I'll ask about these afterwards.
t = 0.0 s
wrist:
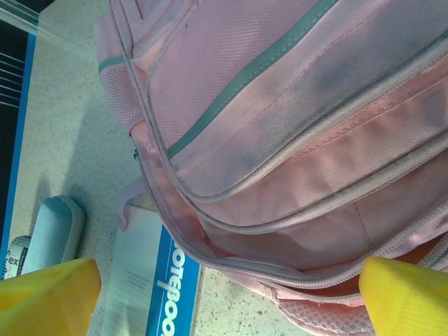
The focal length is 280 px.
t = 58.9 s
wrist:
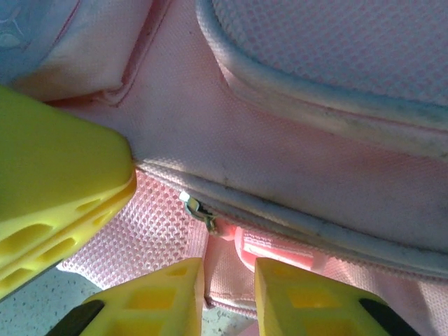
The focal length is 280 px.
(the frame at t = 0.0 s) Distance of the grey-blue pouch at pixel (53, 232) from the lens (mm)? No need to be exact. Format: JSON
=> {"result_mm": 368}
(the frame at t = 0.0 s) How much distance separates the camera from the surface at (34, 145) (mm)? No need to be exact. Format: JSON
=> {"result_mm": 534}
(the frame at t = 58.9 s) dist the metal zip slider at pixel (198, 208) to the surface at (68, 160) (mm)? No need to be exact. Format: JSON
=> {"result_mm": 39}
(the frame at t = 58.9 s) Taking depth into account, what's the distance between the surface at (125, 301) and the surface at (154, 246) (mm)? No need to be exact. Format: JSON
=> {"result_mm": 48}
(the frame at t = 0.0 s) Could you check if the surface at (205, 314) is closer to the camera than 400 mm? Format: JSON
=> {"result": true}
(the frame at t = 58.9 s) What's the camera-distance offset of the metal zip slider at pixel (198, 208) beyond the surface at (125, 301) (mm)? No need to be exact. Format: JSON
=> {"result_mm": 21}
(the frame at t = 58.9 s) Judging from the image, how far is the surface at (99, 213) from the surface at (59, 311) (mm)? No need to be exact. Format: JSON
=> {"result_mm": 201}
